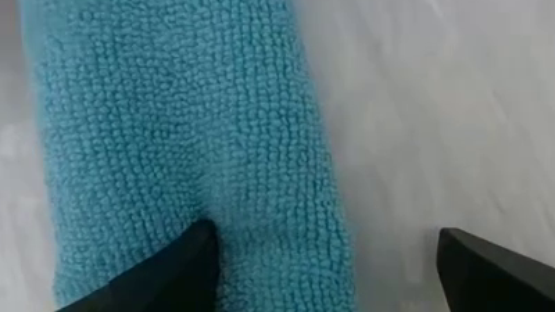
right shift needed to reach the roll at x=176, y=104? no
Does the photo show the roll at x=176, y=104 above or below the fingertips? above
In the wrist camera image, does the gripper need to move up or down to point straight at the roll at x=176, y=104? up
